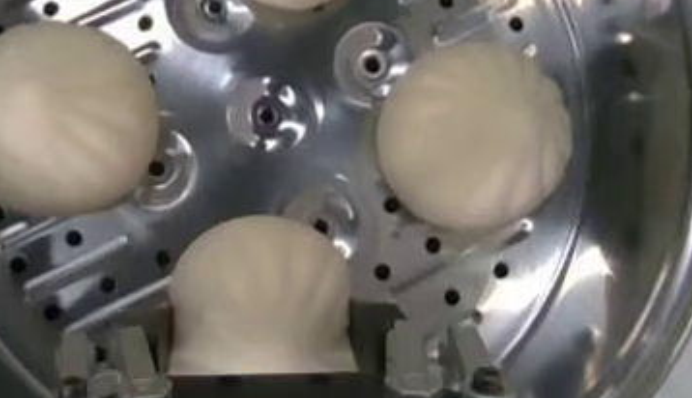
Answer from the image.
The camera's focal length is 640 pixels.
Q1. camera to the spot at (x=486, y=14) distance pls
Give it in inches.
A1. 11.2

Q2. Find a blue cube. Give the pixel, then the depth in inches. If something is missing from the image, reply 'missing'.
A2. missing

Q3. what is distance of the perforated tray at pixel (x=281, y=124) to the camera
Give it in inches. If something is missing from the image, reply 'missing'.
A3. 10.5

